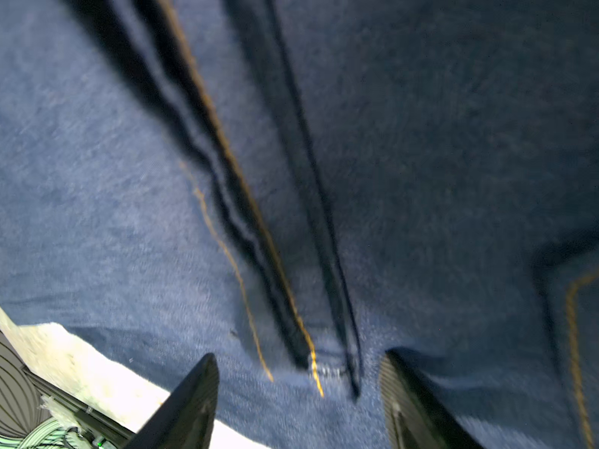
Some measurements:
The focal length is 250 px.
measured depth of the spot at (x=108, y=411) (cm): 33.3
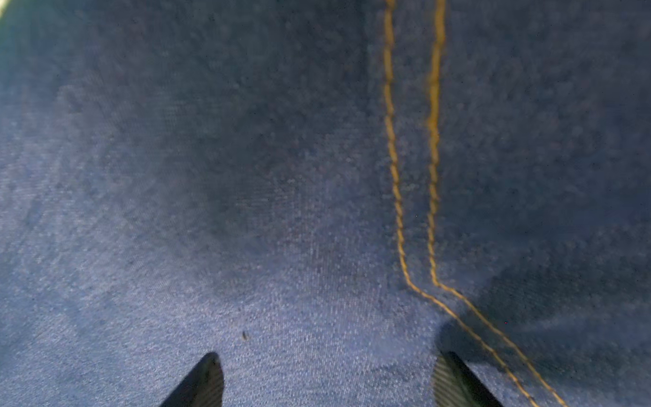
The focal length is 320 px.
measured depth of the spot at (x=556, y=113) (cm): 5.7
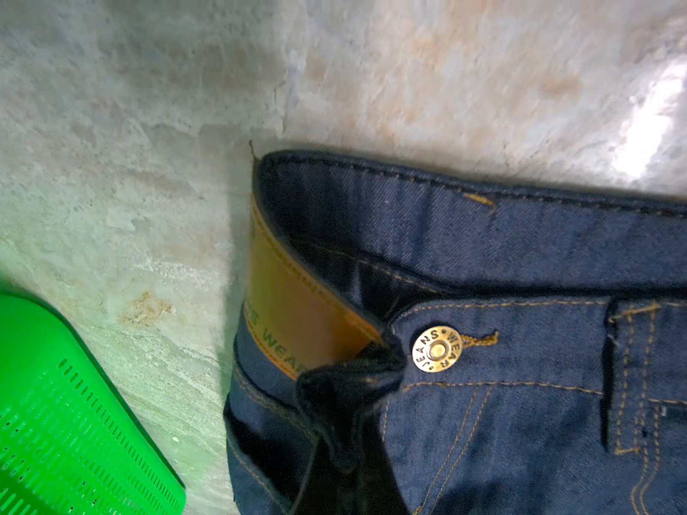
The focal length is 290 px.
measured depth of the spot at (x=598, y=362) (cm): 11.1
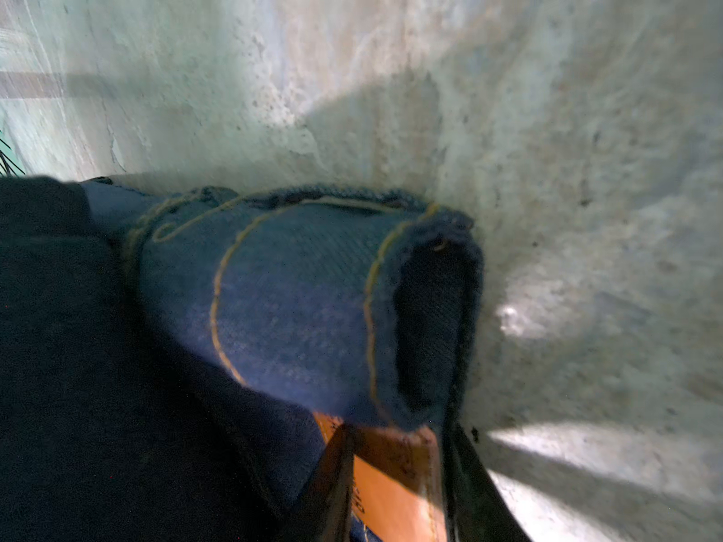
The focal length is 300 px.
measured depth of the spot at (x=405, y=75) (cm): 6.2
